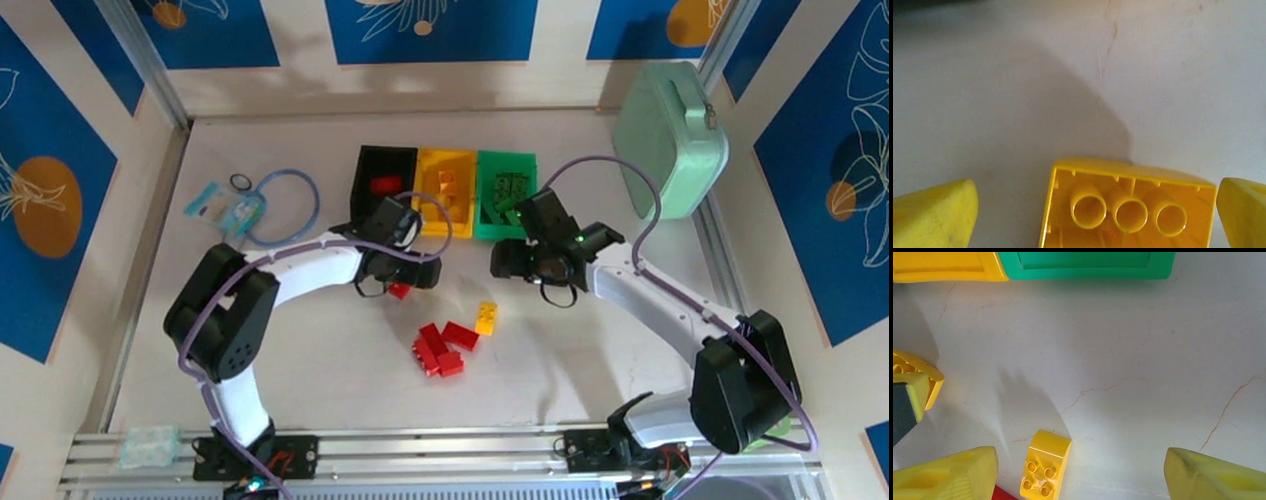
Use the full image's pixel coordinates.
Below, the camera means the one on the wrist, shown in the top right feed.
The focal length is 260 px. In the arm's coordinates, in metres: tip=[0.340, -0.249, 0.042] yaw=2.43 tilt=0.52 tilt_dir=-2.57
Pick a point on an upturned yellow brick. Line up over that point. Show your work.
Upturned yellow brick: at (1126, 208)
Where the gripper would land: (1096, 191)
Offset right in the picture: about 0.010 m
Offset up in the picture: about -0.006 m
Picture right, in the arm's axes = (cos(yaw), sin(yaw)) = (cos(2.43), sin(2.43)) = (-0.757, 0.653)
Picture up, in the arm's axes = (-sin(yaw), cos(yaw)) = (-0.653, -0.757)
Move = offset right * picture right + offset up * picture up = 0.010 * (-0.757, 0.653) + (-0.006) * (-0.653, -0.757) = (-0.004, 0.011) m
Goal = tip + move = (0.340, -0.249) + (-0.004, 0.011) = (0.336, -0.238) m
Length of the move = sqrt((-0.004)^2 + 0.011^2) = 0.012 m
Already lined up (within 0.02 m)? 0.012 < 0.02, so yes
